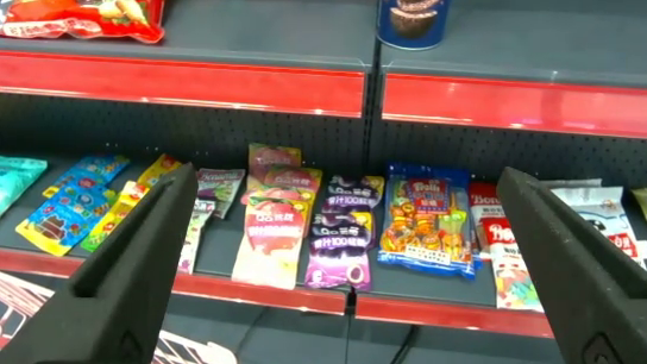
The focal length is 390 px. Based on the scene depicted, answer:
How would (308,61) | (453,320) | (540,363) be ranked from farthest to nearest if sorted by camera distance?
(540,363), (453,320), (308,61)

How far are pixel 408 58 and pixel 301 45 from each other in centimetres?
10.0

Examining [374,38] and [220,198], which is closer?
[374,38]

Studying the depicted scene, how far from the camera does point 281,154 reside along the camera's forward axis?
79.7 cm

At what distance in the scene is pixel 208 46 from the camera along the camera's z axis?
0.367 meters

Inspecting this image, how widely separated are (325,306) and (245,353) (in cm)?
38.5

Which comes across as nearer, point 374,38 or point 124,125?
point 374,38

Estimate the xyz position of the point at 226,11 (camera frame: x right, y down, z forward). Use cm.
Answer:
(-10.7, -18.9, 43.5)

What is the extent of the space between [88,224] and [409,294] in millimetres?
601

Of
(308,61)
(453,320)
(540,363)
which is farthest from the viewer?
(540,363)

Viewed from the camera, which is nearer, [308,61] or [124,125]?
[308,61]

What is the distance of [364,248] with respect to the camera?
674mm

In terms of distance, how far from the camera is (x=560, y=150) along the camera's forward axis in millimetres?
742

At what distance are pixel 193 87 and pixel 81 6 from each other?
0.464ft

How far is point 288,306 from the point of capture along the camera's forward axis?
2.103 feet

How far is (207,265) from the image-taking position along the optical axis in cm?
66.9

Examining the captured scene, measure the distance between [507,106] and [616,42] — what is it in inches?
5.44

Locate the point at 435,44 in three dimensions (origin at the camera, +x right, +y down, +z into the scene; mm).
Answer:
(105, -128, 366)

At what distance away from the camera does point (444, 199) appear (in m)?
0.724

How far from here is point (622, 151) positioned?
0.730 metres

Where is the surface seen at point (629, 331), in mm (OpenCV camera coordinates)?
(57, 28, 71)

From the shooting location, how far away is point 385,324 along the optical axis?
0.963 meters

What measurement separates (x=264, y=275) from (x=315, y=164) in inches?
10.92
